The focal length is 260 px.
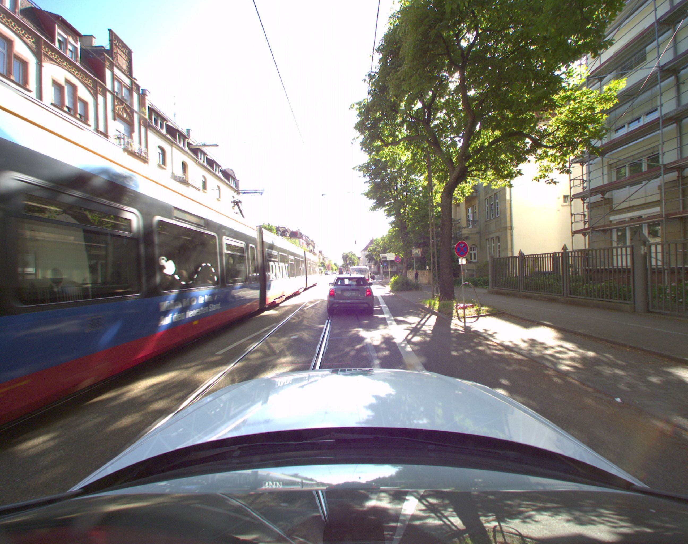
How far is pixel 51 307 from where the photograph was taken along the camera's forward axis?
8.39 ft

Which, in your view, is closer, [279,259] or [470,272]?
[279,259]

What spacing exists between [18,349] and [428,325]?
24.6ft

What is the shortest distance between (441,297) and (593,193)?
11.1 meters

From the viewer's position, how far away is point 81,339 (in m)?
2.86

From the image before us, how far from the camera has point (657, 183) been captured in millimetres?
11870

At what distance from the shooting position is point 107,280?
10.6 feet

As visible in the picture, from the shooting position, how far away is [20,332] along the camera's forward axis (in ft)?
7.64

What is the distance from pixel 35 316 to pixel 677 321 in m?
11.5

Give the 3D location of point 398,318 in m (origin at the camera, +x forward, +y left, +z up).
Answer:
(8.52, -1.65, -1.56)

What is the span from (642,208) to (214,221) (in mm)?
18362

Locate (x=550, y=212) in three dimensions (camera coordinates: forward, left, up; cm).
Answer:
(2244, -1760, 502)

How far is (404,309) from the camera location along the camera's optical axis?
1055cm

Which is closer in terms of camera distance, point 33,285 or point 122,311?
point 33,285

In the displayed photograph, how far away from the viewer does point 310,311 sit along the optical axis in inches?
390

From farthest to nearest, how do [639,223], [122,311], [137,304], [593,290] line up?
[639,223]
[593,290]
[137,304]
[122,311]

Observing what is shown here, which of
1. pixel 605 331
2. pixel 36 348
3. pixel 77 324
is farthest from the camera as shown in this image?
pixel 605 331

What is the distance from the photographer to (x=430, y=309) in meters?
10.2

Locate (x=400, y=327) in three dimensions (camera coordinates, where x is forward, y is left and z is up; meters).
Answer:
(7.05, -1.42, -1.53)

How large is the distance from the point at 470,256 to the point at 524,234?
5425 mm

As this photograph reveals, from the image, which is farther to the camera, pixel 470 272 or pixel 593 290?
pixel 470 272

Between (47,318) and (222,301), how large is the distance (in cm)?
369

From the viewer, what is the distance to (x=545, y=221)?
22445mm
